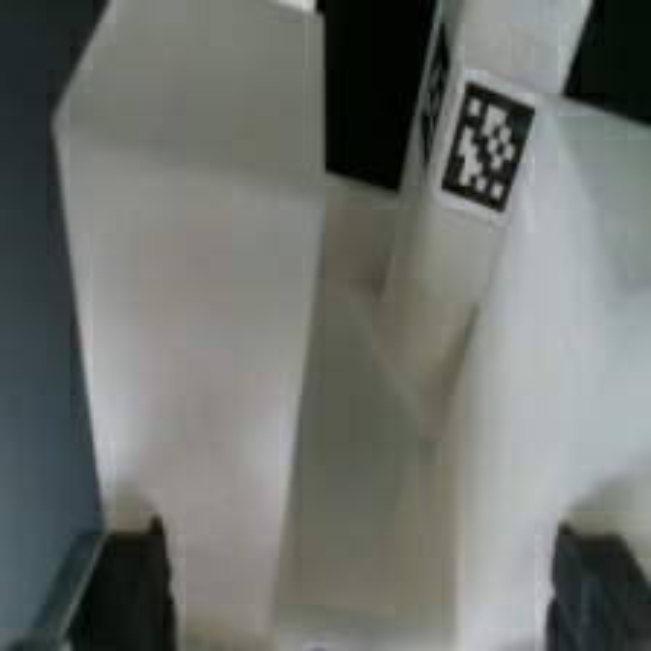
The 3D distance between the spot at pixel (45, 492) and the spot at pixel (42, 338) comes to 3.9 centimetres.
Along the camera's viewing axis, the spot at pixel (47, 533) is 19.7 centimetres out.
Relative to the camera, the spot at pixel (45, 492) sits at a depth of 19.3 centimetres.
